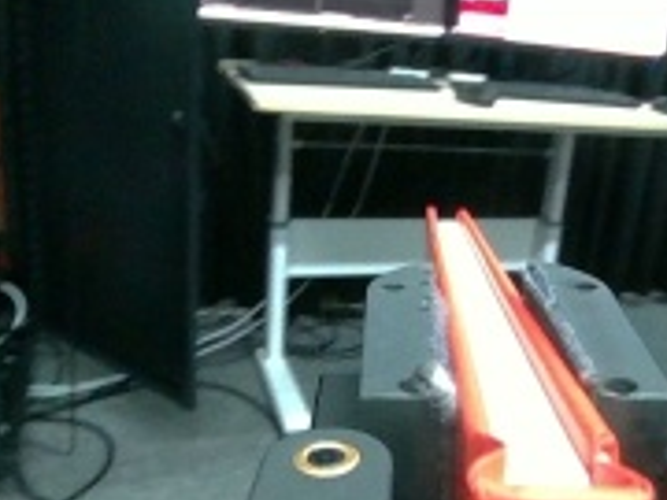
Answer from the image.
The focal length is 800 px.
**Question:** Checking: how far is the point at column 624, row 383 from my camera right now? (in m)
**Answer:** Around 0.079 m.

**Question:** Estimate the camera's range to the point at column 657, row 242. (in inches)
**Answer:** It's roughly 102.4 in from the lens.

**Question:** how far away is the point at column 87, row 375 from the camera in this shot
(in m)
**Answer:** Close to 1.908 m.

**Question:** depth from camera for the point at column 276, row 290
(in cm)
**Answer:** 187.2 cm, roughly.

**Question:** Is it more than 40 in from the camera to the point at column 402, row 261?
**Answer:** yes

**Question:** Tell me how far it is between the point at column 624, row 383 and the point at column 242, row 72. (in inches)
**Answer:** approx 69.5 in

